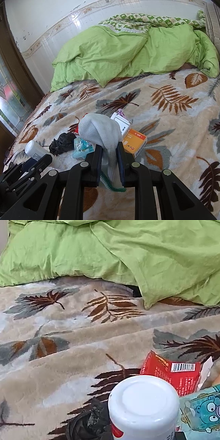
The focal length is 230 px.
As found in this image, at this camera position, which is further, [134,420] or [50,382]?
[50,382]

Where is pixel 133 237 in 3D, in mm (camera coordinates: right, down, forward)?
(44, -203, 475)

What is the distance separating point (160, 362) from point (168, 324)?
13.4cm

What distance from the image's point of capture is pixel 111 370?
0.914ft

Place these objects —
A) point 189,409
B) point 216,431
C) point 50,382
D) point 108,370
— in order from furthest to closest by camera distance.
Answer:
point 108,370 → point 50,382 → point 189,409 → point 216,431

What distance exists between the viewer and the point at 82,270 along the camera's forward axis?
504 mm

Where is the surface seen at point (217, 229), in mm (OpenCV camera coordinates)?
(248, -264, 493)

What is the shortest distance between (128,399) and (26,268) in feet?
1.837

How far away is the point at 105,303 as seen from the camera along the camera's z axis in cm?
46.5

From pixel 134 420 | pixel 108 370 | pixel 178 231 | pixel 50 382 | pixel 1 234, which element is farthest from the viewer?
pixel 1 234

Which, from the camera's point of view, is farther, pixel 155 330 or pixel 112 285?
pixel 112 285

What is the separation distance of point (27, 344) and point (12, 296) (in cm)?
26.1

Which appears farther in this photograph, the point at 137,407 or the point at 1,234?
the point at 1,234

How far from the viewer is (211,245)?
1.572ft

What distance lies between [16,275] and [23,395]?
1.429 feet

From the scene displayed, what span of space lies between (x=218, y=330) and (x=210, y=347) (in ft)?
0.225

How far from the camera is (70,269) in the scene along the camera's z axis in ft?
1.661

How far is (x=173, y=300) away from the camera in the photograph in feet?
1.616

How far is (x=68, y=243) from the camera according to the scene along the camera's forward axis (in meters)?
0.509

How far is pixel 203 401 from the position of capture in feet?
0.589

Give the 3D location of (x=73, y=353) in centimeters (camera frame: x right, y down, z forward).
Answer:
(-4.7, 2.9, 29.5)

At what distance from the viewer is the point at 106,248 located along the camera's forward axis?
484 millimetres

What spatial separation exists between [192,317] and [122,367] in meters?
0.213
